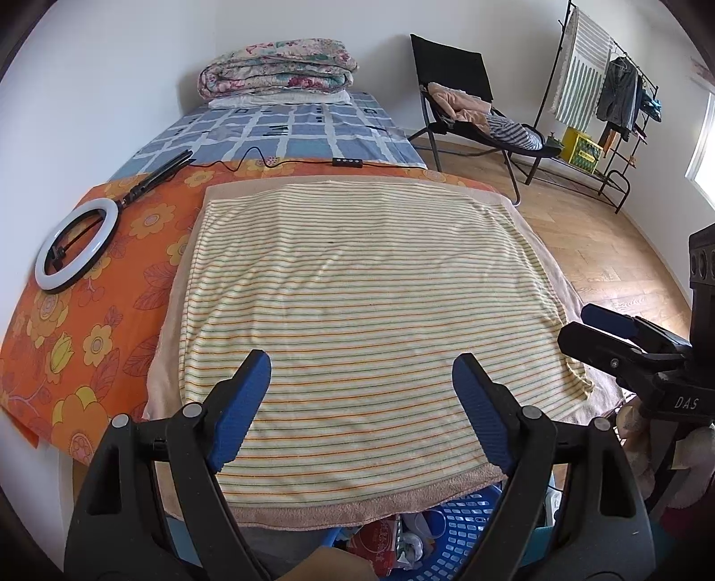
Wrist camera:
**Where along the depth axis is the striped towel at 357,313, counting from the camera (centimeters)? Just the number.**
31.9

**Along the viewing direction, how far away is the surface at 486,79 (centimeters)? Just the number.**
128.7

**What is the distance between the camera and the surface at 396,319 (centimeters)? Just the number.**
32.1

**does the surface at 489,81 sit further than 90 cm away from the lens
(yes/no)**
Yes.

